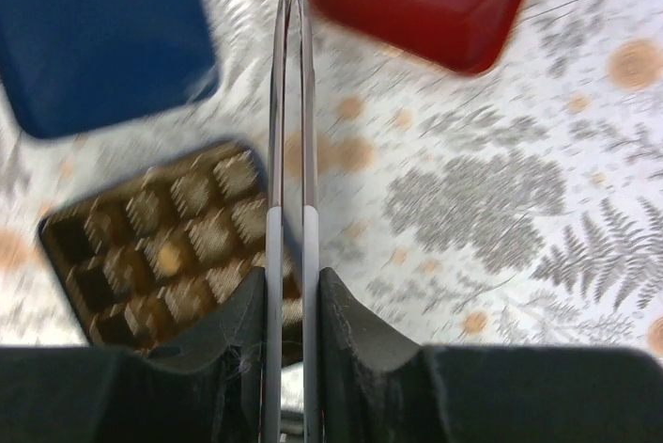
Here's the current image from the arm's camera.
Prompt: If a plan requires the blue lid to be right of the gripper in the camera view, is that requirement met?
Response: No

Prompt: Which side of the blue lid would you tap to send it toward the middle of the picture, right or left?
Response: Left

